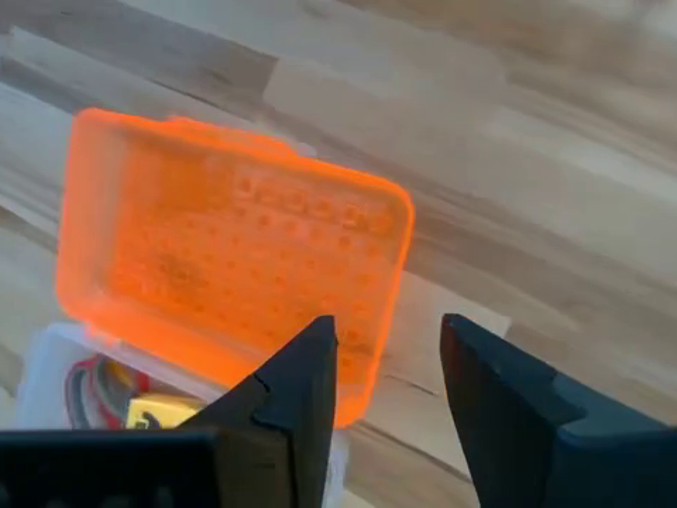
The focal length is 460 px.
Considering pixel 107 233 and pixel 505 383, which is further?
pixel 107 233

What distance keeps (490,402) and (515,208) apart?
0.20 meters

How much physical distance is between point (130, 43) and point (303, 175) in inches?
6.76

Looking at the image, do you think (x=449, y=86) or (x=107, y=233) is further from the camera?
(x=107, y=233)

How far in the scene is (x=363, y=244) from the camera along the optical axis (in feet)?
0.90

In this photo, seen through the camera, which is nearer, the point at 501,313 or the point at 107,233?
the point at 501,313

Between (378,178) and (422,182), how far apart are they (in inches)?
1.04

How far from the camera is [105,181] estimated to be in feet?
1.08

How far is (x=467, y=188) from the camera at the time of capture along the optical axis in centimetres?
26.0

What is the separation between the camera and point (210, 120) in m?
0.31

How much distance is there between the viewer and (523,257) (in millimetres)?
250

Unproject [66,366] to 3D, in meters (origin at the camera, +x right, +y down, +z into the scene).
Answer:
(-0.198, 0.082, 0.336)

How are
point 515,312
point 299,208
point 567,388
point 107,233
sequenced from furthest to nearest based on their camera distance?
point 107,233
point 299,208
point 515,312
point 567,388

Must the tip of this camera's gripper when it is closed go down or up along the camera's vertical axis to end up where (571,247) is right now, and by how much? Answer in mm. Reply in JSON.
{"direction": "up", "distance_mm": 22}

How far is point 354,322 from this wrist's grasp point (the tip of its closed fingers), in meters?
0.17

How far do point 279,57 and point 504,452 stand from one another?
28.5 cm

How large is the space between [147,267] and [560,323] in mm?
264

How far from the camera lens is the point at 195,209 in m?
0.31

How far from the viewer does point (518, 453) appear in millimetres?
67

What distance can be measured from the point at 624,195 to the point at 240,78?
243 mm

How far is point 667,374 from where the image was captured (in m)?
0.23

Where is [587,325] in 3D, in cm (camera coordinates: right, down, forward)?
(13.3, 3.8, 24.0)

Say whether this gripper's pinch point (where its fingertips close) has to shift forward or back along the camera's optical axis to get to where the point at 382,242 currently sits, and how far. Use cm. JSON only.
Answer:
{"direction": "forward", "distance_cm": 16.4}

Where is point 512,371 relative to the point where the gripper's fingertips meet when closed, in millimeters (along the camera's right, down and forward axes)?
(15, 0, -35)

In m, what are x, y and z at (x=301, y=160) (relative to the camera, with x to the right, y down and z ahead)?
(-0.023, -0.059, 0.290)

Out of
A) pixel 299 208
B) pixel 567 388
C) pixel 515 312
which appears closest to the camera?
pixel 567 388

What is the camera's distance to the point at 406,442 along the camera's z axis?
0.863ft
